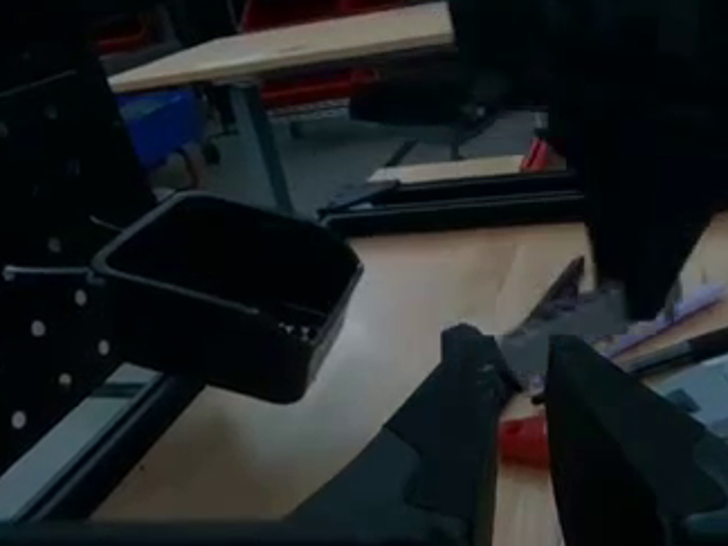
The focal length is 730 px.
[INFO] the spot at [333, 57] distance from viewpoint: 197.4 cm
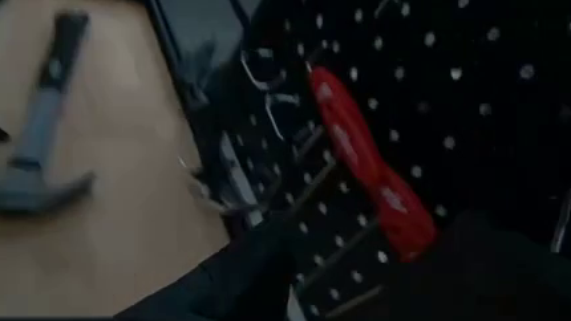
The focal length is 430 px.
[INFO] the spot at [167, 296] distance from viewpoint: 6.6 cm
